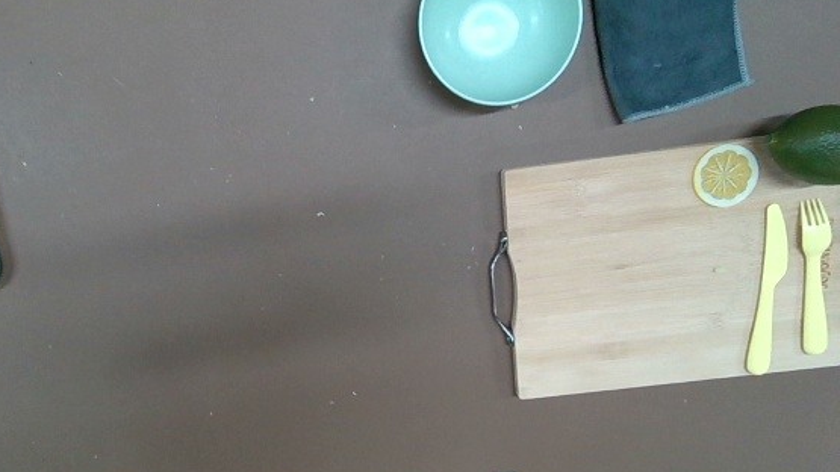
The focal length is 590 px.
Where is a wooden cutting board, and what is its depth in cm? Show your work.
Position in the image: (636, 277)
Edge pixels: (663, 149), (687, 380)
Span in pixels = √((687 − 663)² + (380 − 149)²) = 232 px
Physical span ≈ 23.5 cm
Depth = focal length × physical span ÷ span in pixels = 590 × 23.5 ÷ 232 = 59.8 cm
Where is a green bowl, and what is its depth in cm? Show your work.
Position in the image: (501, 11)
Edge pixels: (420, 18), (581, 18)
Span in pixels = 581 − 420 = 161 px
Physical span ≈ 13.1 cm
Depth = focal length × physical span ÷ span in pixels = 590 × 13.1 ÷ 161 = 48.0 cm
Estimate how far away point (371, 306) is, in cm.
59.2
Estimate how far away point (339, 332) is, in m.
0.600
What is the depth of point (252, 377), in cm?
61.5
